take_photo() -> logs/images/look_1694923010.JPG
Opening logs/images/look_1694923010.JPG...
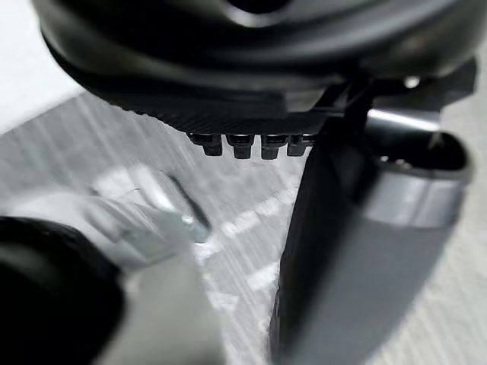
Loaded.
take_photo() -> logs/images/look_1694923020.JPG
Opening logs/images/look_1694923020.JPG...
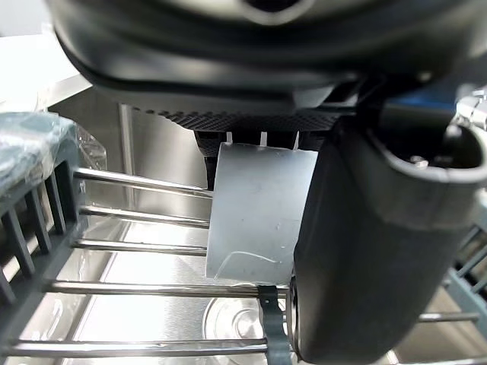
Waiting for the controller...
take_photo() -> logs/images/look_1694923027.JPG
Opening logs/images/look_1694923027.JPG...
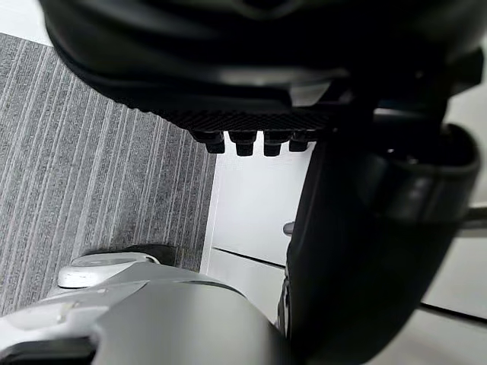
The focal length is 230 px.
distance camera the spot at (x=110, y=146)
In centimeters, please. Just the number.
54.1

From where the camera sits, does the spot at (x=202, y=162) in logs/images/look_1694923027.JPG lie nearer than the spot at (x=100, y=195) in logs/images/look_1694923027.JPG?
no

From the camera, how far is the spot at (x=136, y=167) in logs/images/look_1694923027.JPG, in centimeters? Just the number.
55.6

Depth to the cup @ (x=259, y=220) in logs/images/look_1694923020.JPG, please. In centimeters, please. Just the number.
8.9

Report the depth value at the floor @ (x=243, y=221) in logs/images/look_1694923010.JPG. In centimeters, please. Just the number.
58.8

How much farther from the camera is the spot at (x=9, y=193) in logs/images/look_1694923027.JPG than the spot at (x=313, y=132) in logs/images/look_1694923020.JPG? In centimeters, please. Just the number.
37.6

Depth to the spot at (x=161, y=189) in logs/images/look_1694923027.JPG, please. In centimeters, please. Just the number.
56.7

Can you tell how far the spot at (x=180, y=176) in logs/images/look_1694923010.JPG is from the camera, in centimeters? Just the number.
56.9

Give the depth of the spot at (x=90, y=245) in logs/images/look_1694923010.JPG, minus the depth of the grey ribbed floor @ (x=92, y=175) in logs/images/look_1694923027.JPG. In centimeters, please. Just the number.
-35.5

